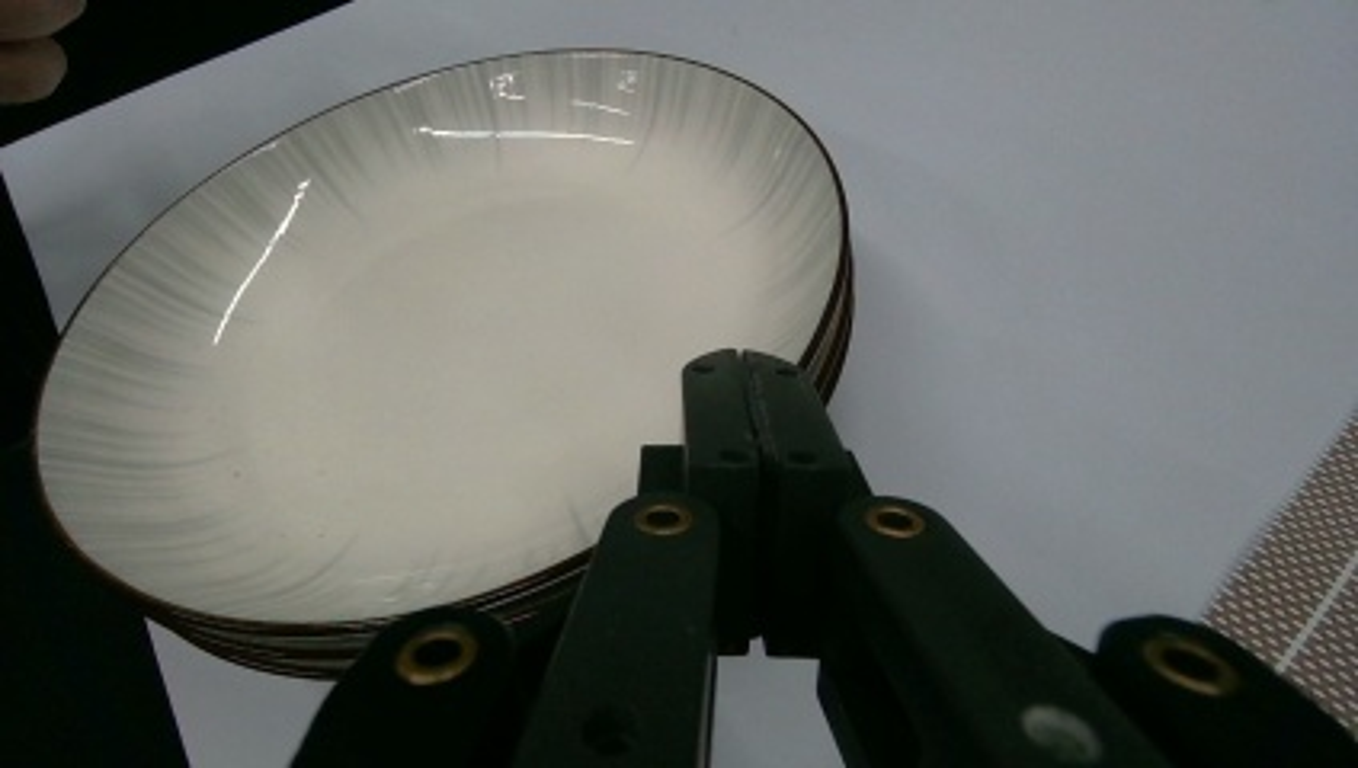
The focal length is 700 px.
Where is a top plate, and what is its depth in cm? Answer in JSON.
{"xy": [360, 395], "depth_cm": 19.0}
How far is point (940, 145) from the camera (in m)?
0.231
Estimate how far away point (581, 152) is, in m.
0.221
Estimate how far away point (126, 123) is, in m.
0.348
